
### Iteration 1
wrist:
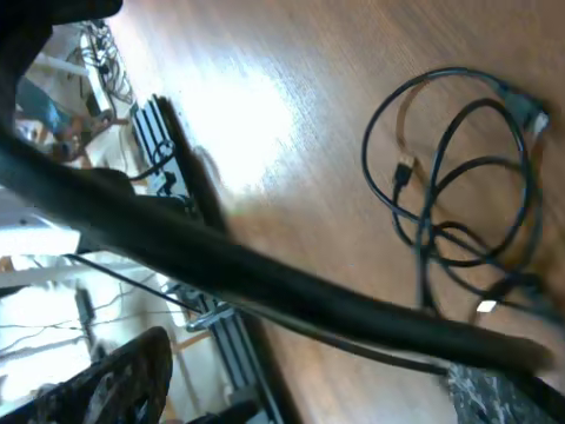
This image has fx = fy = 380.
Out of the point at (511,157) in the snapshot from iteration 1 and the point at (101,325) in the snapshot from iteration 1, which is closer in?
The point at (511,157) in the snapshot from iteration 1

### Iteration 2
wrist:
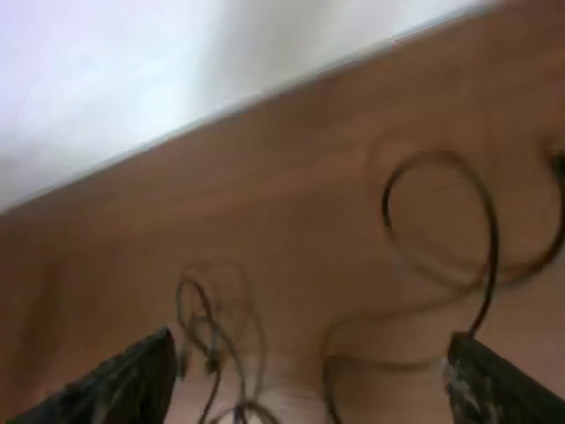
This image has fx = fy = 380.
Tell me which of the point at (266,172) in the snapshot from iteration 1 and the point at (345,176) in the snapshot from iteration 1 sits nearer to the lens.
The point at (345,176) in the snapshot from iteration 1
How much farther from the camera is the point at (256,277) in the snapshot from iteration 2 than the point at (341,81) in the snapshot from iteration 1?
12.4 cm
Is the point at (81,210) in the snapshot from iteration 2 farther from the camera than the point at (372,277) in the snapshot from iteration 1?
Yes
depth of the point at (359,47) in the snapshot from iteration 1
39.3 cm
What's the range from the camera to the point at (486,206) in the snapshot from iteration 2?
36.6 cm
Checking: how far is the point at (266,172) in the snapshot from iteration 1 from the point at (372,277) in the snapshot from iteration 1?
18.1 cm
